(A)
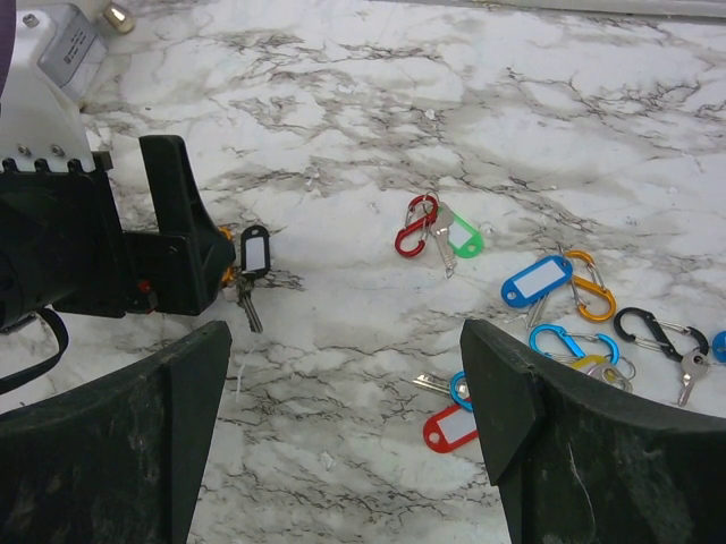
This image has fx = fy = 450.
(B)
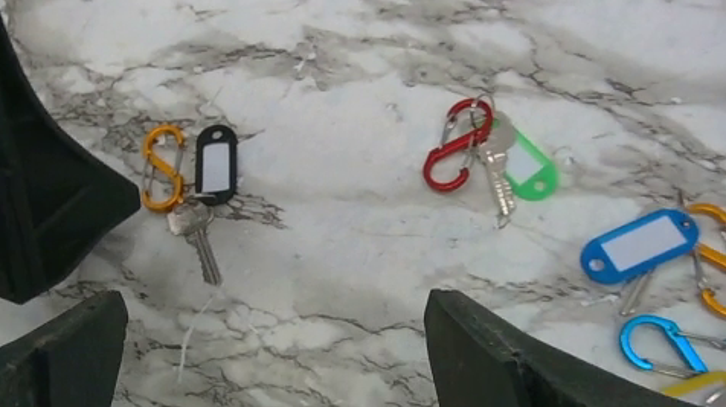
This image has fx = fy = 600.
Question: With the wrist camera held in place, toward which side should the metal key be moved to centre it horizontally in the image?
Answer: right

